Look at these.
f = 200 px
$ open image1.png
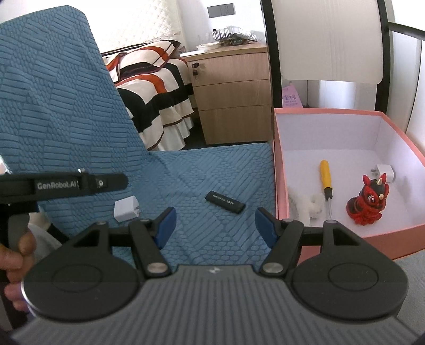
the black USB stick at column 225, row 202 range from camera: 0.385 m
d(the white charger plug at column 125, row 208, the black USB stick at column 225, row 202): 0.222 m
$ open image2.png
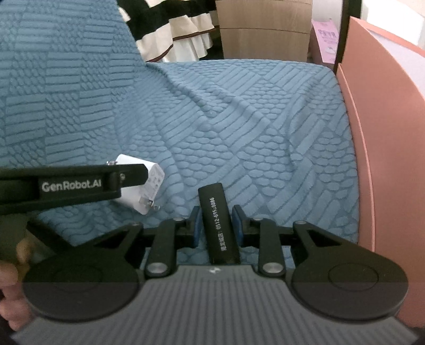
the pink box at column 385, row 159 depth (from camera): 0.116 m
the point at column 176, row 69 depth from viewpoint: 0.336 m
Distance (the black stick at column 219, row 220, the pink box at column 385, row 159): 0.146 m
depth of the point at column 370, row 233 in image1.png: 0.255 m
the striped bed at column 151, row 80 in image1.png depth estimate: 0.756 m
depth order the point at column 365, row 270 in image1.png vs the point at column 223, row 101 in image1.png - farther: The point at column 223, row 101 in image1.png
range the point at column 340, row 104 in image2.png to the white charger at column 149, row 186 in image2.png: 0.261 m
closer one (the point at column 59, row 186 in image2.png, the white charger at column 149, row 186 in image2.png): The point at column 59, row 186 in image2.png
